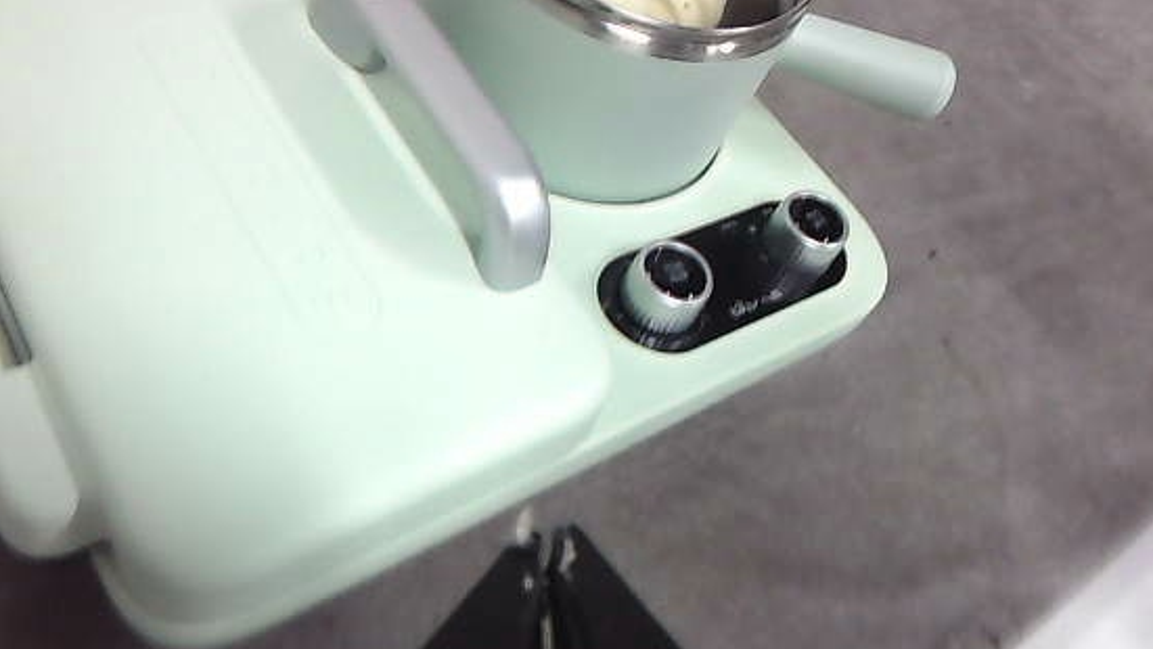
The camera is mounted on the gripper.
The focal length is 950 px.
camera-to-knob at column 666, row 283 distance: 37 cm
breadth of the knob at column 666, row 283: 3 cm
